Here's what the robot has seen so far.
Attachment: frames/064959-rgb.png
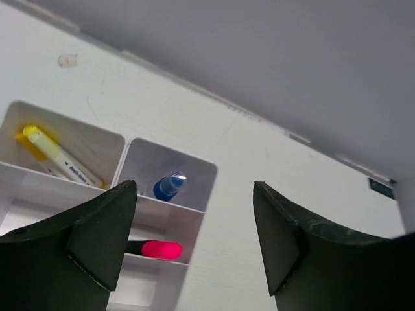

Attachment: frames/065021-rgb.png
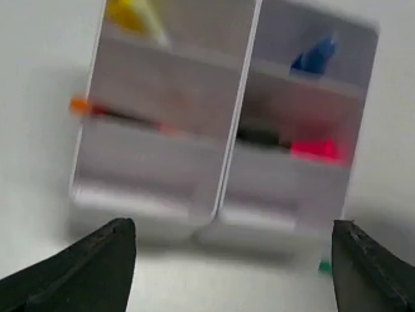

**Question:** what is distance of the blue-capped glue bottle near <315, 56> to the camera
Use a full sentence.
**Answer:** The camera is separated from the blue-capped glue bottle near <315, 56> by 34.5 cm.

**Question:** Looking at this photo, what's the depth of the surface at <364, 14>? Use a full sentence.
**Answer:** By my estimate, the surface at <364, 14> is 55.7 cm from the camera.

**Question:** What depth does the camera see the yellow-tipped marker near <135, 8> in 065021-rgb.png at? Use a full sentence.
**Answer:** The scene depth at the yellow-tipped marker near <135, 8> in 065021-rgb.png is 33.8 cm.

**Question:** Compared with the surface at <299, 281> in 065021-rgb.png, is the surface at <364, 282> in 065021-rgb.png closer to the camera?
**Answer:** yes

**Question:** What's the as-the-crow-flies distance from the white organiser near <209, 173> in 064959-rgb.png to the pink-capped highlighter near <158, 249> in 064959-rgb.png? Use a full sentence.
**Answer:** Taking depth into account, the white organiser near <209, 173> in 064959-rgb.png and the pink-capped highlighter near <158, 249> in 064959-rgb.png are 9.0 cm apart.

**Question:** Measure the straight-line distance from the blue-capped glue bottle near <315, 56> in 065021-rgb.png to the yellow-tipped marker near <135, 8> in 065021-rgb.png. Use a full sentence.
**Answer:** The segment joining the blue-capped glue bottle near <315, 56> in 065021-rgb.png and the yellow-tipped marker near <135, 8> in 065021-rgb.png has a length of 12.7 cm.

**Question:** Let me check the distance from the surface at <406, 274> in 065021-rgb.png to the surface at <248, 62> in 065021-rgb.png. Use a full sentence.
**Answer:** The estimated distance from the surface at <248, 62> in 065021-rgb.png to the surface at <406, 274> in 065021-rgb.png is 25.3 cm.

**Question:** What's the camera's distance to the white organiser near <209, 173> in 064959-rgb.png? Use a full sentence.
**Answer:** The white organiser near <209, 173> in 064959-rgb.png lies at roughly 27.1 cm from the camera.

